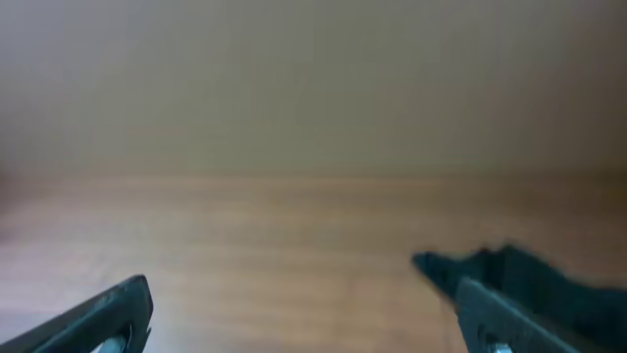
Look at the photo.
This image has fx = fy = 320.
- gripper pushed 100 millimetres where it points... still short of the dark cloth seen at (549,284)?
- yes
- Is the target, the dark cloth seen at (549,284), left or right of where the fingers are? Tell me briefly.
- Right, that's it.
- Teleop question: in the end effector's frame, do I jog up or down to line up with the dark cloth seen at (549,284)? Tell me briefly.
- It's down in the gripper's frame.
